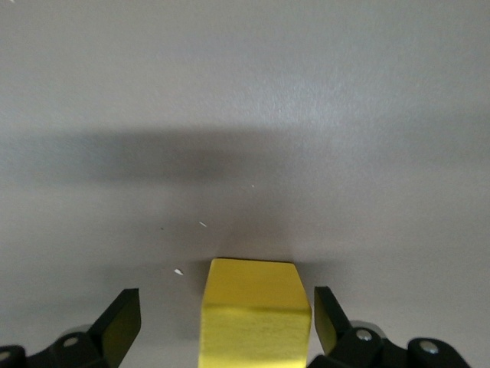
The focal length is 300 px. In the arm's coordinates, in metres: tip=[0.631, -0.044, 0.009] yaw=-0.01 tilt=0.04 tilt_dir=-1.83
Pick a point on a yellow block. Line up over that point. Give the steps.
Yellow block: at (256, 314)
Spot straight below the gripper: (227, 293)
Offset right in the picture ≈ 0.015 m
Offset up in the picture ≈ 0.007 m, after correcting for the viewing angle (in raw pixels, the point is below the landing spot)
Picture right, in the arm's axes = (cos(yaw), sin(yaw)) = (cos(-0.01), sin(-0.01)) = (1.000, -0.010)
Picture up, in the arm's axes = (-sin(yaw), cos(yaw)) = (0.010, 1.000)
Move = offset right × picture right + offset up × picture up = 0.015 × (1.000, -0.010) + 0.007 × (0.010, 1.000) = (0.015, 0.007) m
Goal = tip + move = (0.631, -0.044) + (0.015, 0.007) = (0.646, -0.037) m
Length of the move = √(0.015² + 0.007²) = 0.017 m
Lined up before the move (within 0.02 m)? 0.017 < 0.02, so yes
